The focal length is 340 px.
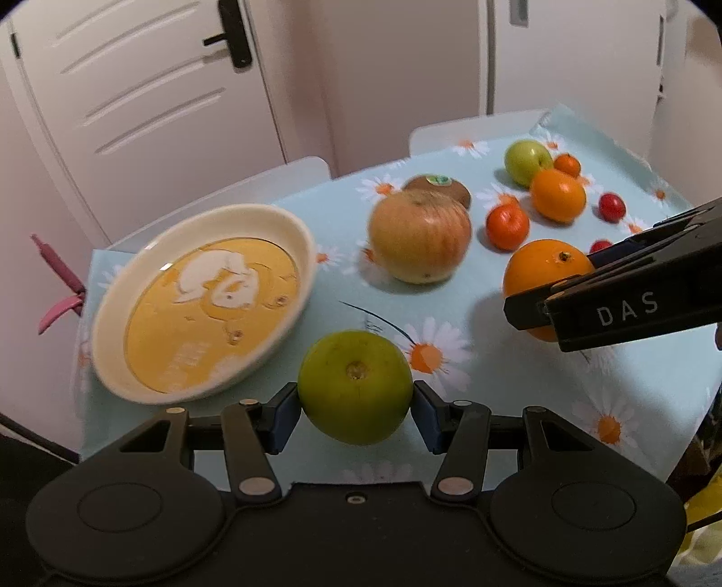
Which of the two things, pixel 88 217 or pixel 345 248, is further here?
pixel 88 217

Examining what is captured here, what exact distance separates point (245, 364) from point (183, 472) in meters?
0.125

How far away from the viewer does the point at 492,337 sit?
21.3 cm

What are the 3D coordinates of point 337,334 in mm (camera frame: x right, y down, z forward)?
(-8, 9, 142)

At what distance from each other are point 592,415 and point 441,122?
0.577 m

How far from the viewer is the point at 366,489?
2.41 inches

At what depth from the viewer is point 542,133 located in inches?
15.99

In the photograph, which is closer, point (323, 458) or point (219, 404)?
point (323, 458)

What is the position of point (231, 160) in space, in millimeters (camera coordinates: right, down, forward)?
(-457, -552, 1075)

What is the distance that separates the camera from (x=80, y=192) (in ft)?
2.764

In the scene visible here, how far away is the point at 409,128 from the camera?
67.1cm

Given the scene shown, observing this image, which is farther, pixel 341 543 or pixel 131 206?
pixel 131 206

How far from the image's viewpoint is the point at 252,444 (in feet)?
0.257

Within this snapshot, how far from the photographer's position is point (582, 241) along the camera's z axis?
0.262 meters

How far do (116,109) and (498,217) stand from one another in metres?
1.181

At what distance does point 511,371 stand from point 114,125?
125.6 cm

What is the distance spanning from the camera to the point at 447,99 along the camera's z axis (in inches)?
19.73

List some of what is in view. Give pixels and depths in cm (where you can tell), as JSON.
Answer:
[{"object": "black lever handle", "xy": [230, 33]}, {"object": "white panelled door", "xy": [135, 104], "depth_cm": 75.9}, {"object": "cream ceramic dish", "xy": [289, 235], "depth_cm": 27.1}]
